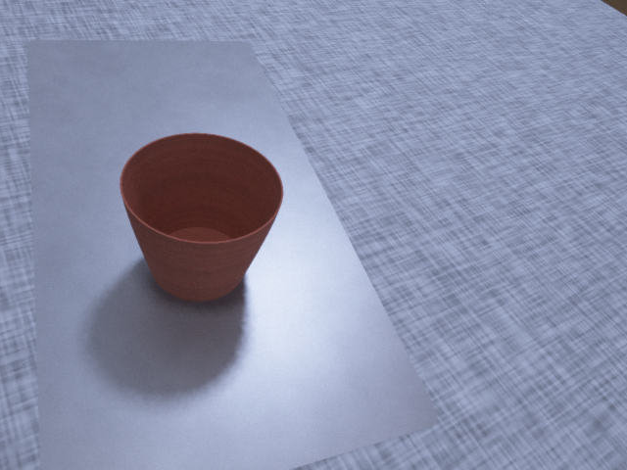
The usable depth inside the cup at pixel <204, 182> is 7.5 centimeters.
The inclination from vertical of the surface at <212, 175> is 11°.
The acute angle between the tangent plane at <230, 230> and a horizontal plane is 75°.
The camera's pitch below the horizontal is 46°.
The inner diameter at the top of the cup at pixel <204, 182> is 9.4 centimeters.
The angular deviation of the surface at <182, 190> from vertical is 12°.
